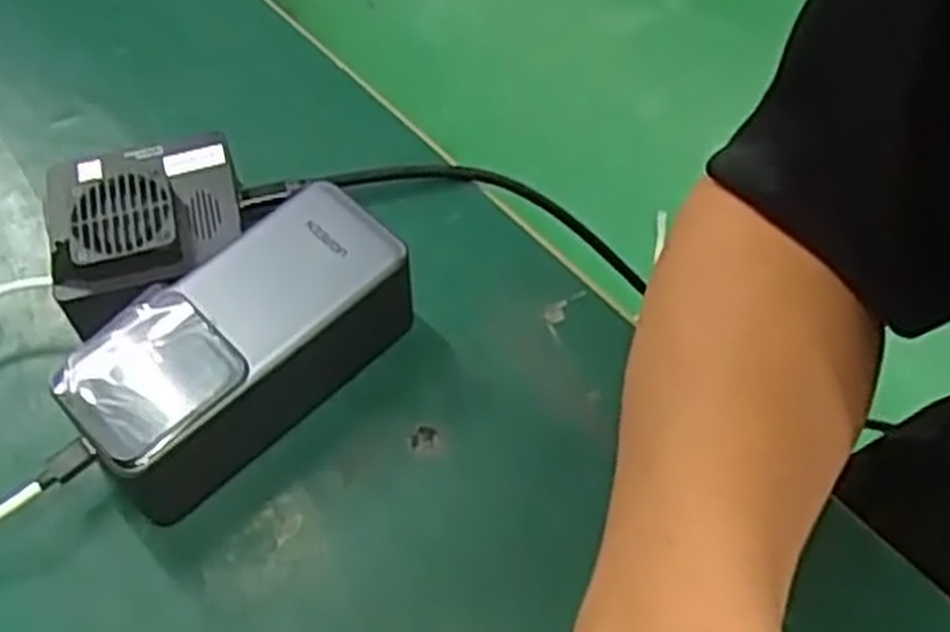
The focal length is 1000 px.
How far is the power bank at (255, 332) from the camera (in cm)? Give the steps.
Edges: (97, 460), (385, 225)
True size ≈ 13.8 cm
Size in pixels = √((385 − 97)² + (460 − 225)²) = 372 px
Distance from the camera = focal length × true size / size in pixels = 1000 × 13.8 / 372 = 37.1 cm
